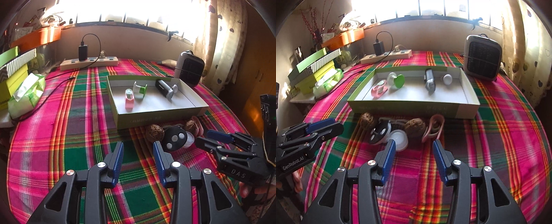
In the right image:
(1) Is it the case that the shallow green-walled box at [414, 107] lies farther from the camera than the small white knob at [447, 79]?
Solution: no
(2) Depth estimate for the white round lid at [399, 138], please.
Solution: ~5.6 in
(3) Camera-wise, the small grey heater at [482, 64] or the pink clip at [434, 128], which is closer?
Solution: the pink clip
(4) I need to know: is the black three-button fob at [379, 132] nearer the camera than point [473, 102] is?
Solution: yes
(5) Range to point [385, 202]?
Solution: ~3.8 in
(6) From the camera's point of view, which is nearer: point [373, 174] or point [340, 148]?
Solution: point [373, 174]
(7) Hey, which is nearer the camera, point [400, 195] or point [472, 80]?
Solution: point [400, 195]
